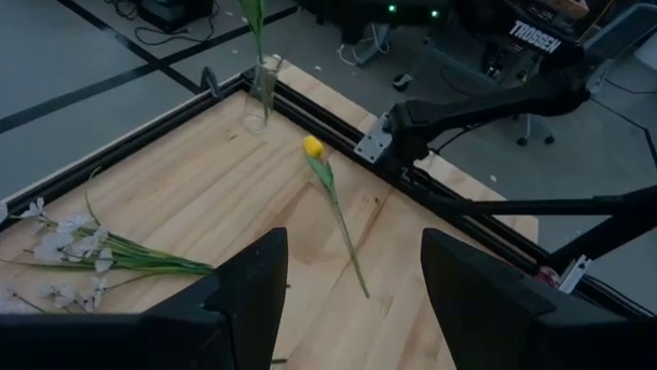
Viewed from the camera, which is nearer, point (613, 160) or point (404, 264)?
point (404, 264)

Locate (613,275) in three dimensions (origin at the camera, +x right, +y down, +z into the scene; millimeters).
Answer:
(1649, 525, 2009)

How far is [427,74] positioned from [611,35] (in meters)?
1.208

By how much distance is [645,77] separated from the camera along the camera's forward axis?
435.3 cm

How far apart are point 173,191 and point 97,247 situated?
0.142 m

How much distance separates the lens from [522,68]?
8.700 ft

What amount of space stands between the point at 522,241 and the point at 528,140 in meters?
2.405

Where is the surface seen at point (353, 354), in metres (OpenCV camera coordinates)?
(0.034, 0.232, 0.475)

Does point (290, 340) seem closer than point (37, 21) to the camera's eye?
Yes

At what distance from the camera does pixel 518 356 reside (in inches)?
2.45

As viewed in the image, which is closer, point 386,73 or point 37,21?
point 37,21

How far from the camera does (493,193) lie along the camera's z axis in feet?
2.676

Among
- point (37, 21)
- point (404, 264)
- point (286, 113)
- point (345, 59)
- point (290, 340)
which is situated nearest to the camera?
point (290, 340)

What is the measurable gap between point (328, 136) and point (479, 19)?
35.2 centimetres

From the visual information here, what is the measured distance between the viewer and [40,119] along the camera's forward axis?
59.20 inches

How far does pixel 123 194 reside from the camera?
51.0 centimetres

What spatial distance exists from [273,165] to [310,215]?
0.121 meters

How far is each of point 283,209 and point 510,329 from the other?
53.8 centimetres

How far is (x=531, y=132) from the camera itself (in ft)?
9.397

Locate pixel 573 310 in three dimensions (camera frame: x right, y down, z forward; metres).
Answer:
(0.042, 0.022, 0.060)

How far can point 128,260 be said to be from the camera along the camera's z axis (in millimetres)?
437

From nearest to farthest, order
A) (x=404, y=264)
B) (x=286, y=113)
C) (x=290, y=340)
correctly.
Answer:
(x=290, y=340), (x=404, y=264), (x=286, y=113)

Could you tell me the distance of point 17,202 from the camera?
0.434 metres
